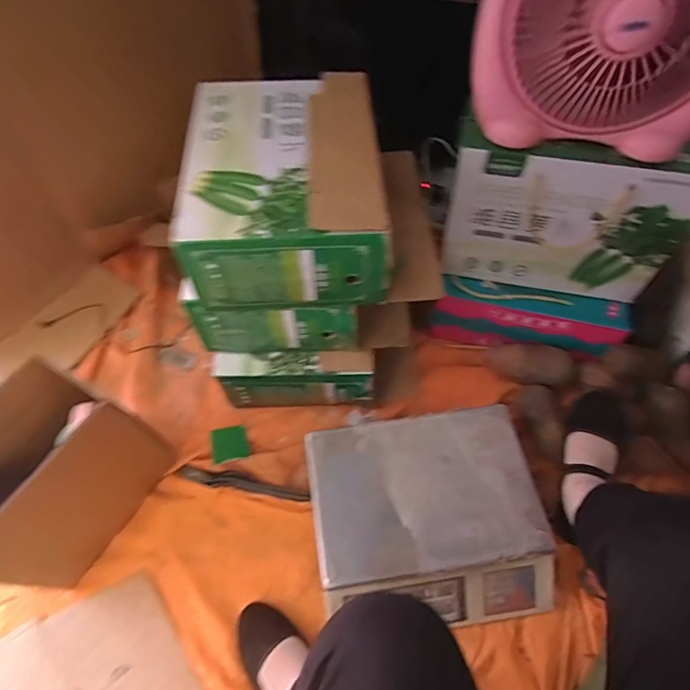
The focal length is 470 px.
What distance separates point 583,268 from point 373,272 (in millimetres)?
427

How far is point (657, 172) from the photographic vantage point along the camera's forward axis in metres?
0.646

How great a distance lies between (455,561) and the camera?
668 millimetres

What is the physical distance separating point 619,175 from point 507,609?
2.131 ft

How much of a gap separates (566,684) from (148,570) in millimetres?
644

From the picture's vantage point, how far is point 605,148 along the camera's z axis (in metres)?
0.675

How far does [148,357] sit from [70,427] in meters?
0.302

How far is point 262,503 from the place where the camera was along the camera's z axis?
0.799 meters

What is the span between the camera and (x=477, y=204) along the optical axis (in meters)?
0.754

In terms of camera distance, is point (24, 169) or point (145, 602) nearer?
point (145, 602)

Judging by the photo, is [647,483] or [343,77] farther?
[647,483]

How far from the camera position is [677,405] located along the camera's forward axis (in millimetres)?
811

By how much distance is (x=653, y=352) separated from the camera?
84.6 centimetres

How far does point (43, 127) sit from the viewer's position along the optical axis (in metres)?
0.900

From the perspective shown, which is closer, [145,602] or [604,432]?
[145,602]

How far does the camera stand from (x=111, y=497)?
0.752 metres

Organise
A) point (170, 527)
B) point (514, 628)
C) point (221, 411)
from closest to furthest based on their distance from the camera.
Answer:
1. point (514, 628)
2. point (170, 527)
3. point (221, 411)

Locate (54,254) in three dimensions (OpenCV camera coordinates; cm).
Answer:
(-61.7, -19.3, 100.8)

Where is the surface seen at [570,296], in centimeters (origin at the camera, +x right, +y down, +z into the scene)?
(41.1, -8.8, 86.3)

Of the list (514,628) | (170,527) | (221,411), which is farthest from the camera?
(221,411)

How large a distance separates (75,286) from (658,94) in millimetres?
1100

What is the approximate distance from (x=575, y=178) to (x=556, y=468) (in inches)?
18.74

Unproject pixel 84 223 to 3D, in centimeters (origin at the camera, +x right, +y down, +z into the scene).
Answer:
(-55.1, -25.6, 100.2)
